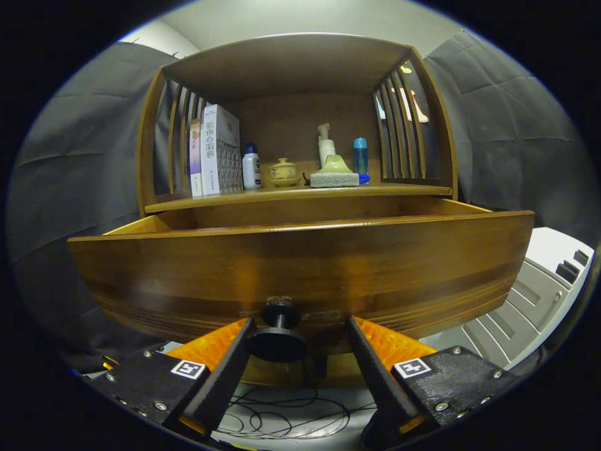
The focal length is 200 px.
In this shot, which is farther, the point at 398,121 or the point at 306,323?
the point at 398,121

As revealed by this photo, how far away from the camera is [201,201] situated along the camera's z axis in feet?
0.963

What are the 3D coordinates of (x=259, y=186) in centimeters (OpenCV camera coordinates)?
(-10.5, -11.4, 51.3)

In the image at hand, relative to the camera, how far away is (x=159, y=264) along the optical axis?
0.444 feet

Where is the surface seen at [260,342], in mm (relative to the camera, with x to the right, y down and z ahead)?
(-26, 86, 110)

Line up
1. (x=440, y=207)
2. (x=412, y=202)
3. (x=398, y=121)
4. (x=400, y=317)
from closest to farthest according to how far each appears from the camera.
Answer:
(x=400, y=317)
(x=440, y=207)
(x=412, y=202)
(x=398, y=121)

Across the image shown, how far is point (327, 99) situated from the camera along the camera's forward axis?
55.4 cm

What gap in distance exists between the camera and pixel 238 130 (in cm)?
53.3

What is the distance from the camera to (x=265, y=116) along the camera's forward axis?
0.576 meters

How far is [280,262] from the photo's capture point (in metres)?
0.132

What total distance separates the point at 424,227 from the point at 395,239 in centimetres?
2.4

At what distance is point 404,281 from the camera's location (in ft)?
0.444

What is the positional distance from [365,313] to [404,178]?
0.415 metres

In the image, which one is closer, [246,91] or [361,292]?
[361,292]

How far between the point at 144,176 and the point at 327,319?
38.2 centimetres

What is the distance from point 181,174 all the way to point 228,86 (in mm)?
335

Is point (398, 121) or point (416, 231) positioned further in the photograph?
point (398, 121)

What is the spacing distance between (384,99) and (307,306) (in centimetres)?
61.8

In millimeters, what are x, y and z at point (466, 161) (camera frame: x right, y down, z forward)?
(841, -389, 741)

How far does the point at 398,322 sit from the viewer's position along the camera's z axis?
0.480 feet

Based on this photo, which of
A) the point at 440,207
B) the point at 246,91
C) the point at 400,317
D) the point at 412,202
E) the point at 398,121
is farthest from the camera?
the point at 246,91

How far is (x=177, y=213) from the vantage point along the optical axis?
1.188 feet

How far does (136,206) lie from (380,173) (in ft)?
3.329
